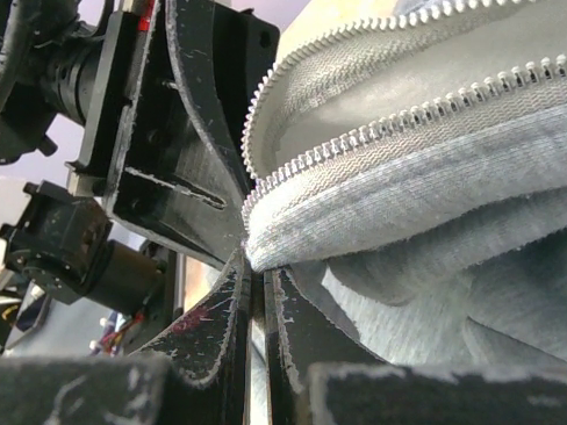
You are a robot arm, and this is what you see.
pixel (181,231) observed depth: 20.2 centimeters.
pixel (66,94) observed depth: 24.6 centimeters.
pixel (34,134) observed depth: 29.2 centimeters.
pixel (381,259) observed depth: 14.7 centimeters.
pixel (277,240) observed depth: 12.4 centimeters.
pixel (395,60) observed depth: 12.1 centimeters.
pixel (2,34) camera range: 24.1 centimeters.
